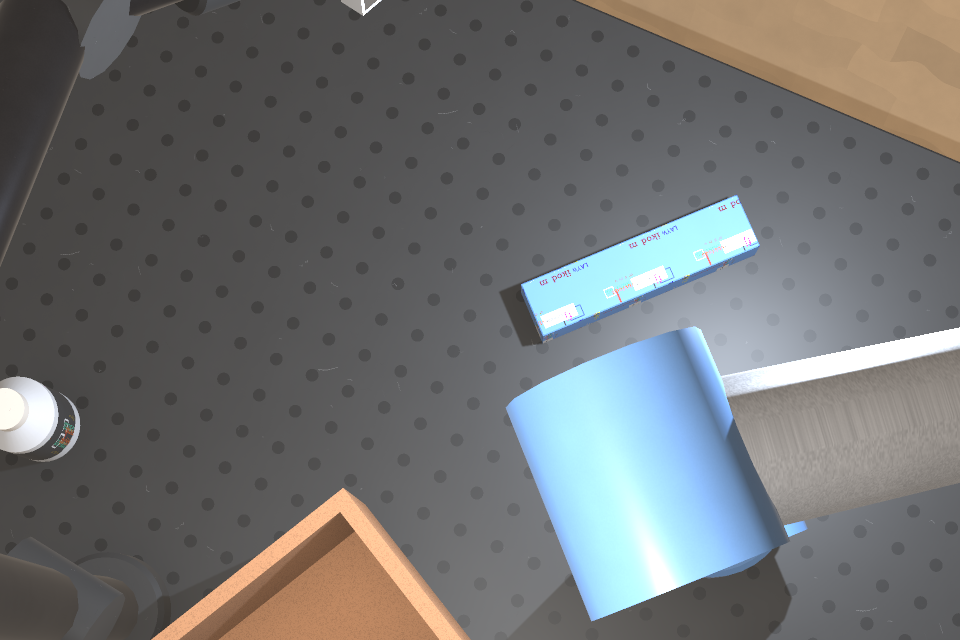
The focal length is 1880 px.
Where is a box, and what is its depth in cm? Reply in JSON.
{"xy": [639, 268], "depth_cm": 142.4}
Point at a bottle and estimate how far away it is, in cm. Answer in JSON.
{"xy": [36, 420], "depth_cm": 136.3}
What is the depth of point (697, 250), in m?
1.425
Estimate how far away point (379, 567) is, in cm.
142.7
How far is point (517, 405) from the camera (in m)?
0.826
